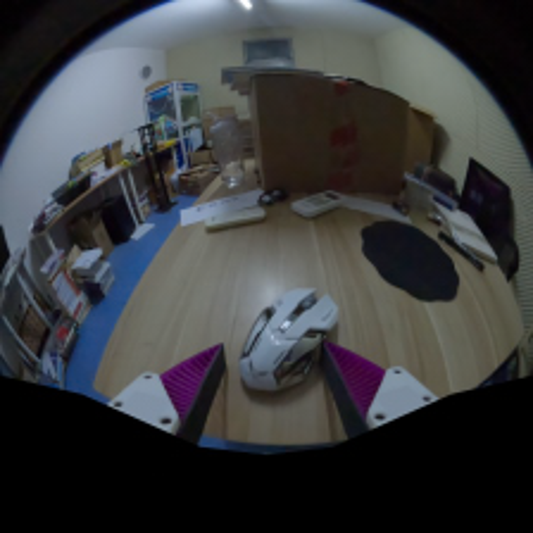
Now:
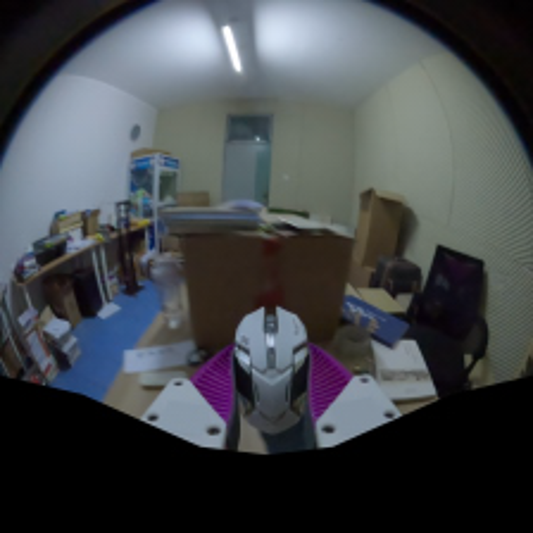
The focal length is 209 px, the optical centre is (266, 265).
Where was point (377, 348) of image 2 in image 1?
[440, 208]
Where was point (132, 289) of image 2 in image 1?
[164, 206]
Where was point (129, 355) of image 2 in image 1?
[184, 213]
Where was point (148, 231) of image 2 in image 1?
[175, 151]
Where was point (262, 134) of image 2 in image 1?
[283, 54]
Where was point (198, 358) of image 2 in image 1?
[270, 198]
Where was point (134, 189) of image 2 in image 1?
[154, 117]
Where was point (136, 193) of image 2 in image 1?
[157, 120]
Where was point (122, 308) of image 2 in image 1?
[156, 225]
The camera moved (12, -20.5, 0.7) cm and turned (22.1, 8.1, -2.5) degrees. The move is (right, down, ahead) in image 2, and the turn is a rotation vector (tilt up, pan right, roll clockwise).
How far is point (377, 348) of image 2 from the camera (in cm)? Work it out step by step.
Match in image 1: (440, 208)
Lens distortion: too large to triangulate
Estimated depth ~ 50.8 cm
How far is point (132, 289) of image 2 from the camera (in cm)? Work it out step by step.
Match in image 1: (164, 206)
Lens distortion: too large to triangulate
Estimated depth ~ 213.2 cm
